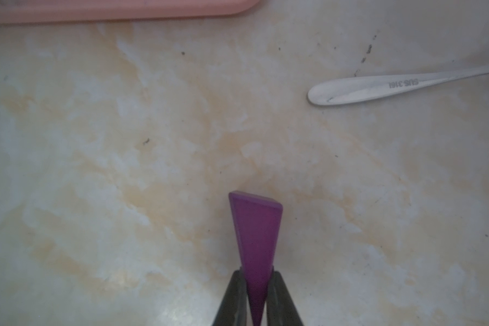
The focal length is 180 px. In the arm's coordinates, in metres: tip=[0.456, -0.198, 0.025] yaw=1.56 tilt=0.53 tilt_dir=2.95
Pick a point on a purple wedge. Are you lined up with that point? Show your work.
Purple wedge: pixel (256, 240)
Spot straight below the gripper: (251, 276)
Gap right in the image ≈ 0.002 m
Gap up in the image ≈ 0.020 m
Image right, in the arm's axes = (cos(yaw), sin(yaw)) = (cos(1.56), sin(1.56)) = (0.011, 1.000)
Image up, in the arm's axes = (-sin(yaw), cos(yaw)) = (-1.000, 0.011)
Move = gap right × image right + gap up × image up = 0.002 × (0.011, 1.000) + 0.020 × (-1.000, 0.011) = (-0.020, 0.002) m
New position = tip + move = (0.456, -0.198) + (-0.020, 0.002) = (0.436, -0.196) m
Length of the move = √((-0.020)² + 0.002²) = 0.02010 m
Lined up (within 0.02 m)? 0.02010 ≥ 0.02, so no
